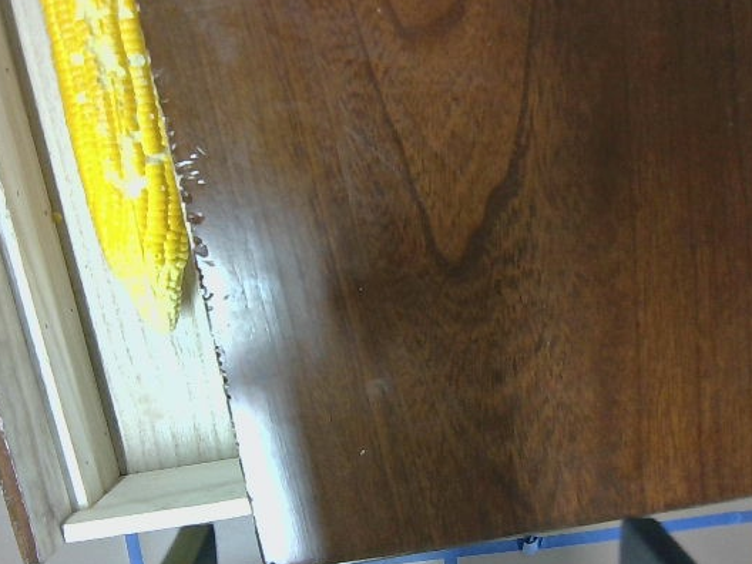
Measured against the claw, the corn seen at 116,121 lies left.
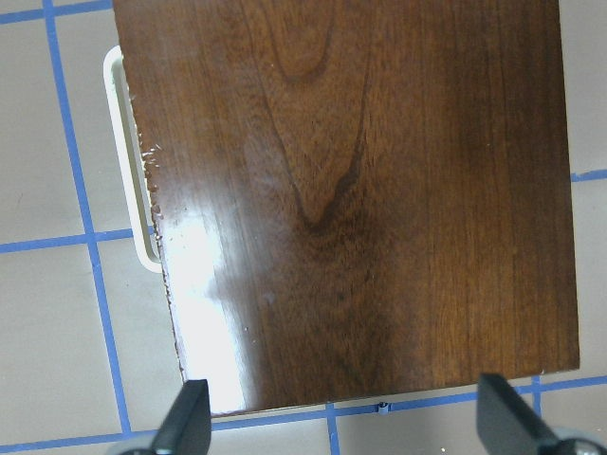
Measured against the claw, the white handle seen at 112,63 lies left.
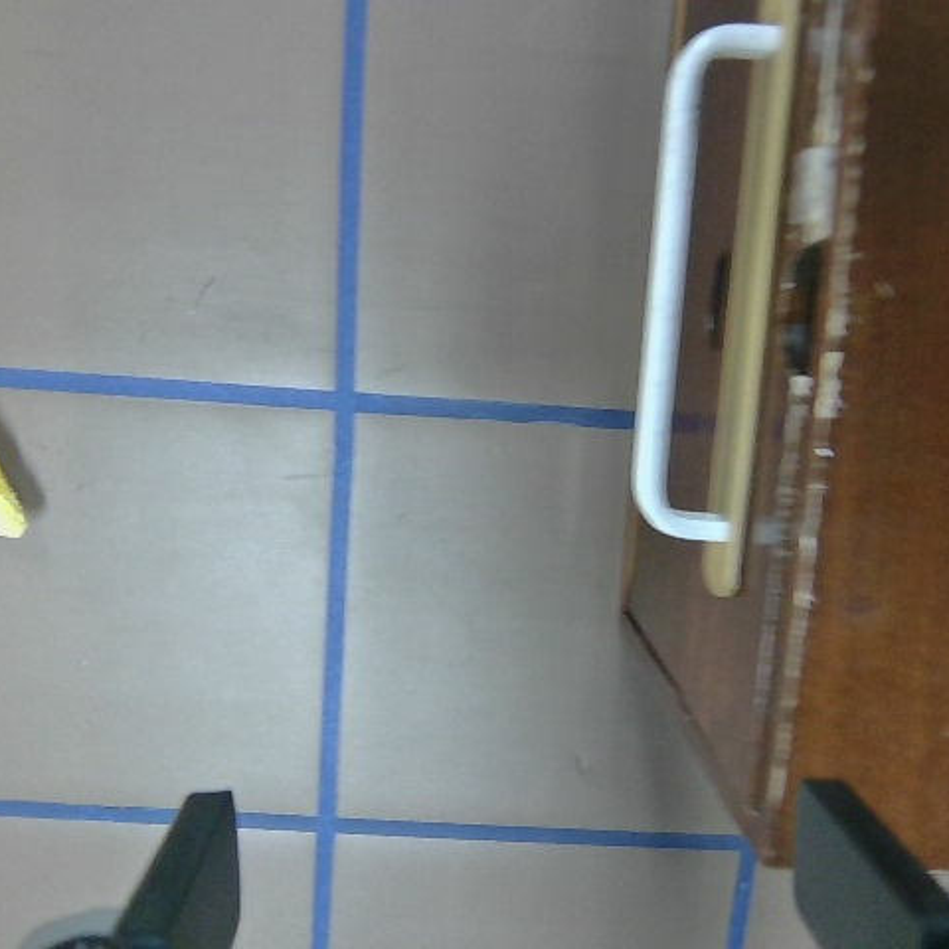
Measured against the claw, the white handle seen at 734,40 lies right.
